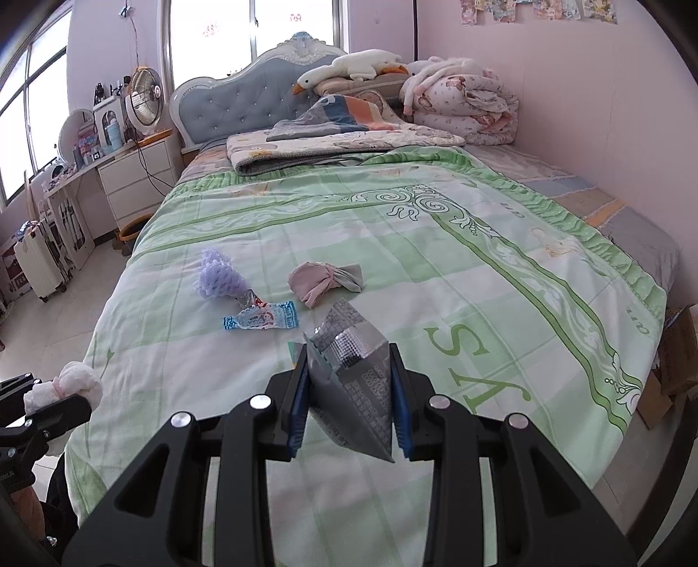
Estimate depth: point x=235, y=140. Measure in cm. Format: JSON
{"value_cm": 112.5}

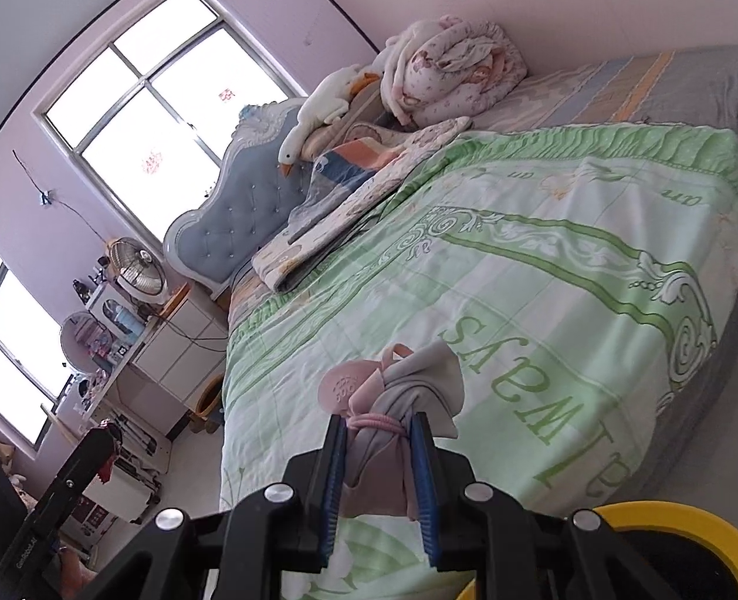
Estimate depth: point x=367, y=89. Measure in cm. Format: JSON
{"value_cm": 177.8}

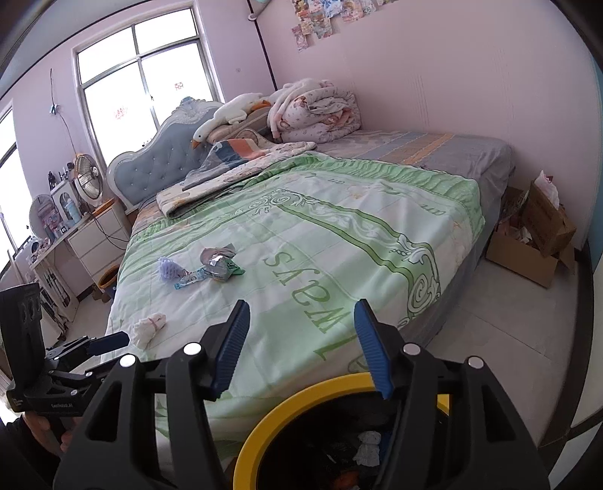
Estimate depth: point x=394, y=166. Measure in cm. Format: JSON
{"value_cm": 72.5}

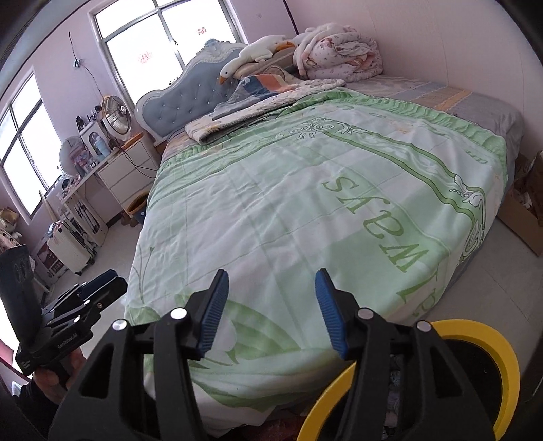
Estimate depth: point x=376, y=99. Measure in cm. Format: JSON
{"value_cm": 69.2}

